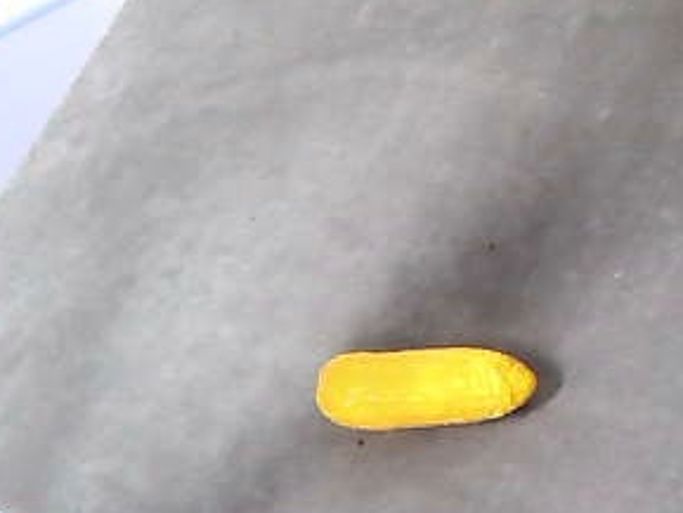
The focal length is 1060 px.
**Question:** Estimate the depth separation of the surface at [353, 135] relative to the surface at [681, 431]. A rough figure will do.
**Answer:** Approx. 27 cm.

**Question:** Which is nearest the camera out of the surface at [362, 426] and the surface at [471, 46]?
**Answer:** The surface at [362, 426].

**Question:** Find the depth of the surface at [677, 1]. A rough figure will do.
**Answer:** Approx. 64 cm.

**Question:** How far off is the surface at [147, 216] from whoever took this picture? A rough figure will do.
**Answer:** Approx. 85 cm.

